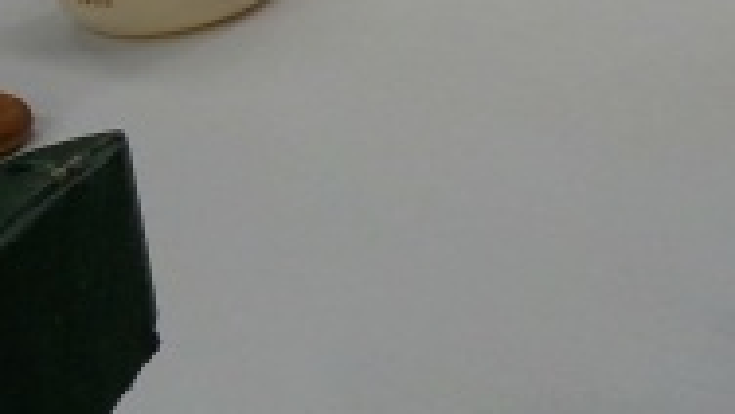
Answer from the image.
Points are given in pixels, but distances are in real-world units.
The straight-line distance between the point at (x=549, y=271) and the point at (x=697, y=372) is 4.8 centimetres.
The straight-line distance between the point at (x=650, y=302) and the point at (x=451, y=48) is 16.1 centimetres.
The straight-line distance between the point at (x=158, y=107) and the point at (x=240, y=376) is 15.1 centimetres.
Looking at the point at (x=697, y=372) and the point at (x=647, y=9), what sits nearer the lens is the point at (x=697, y=372).
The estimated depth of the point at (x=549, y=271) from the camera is 21.0 centimetres.
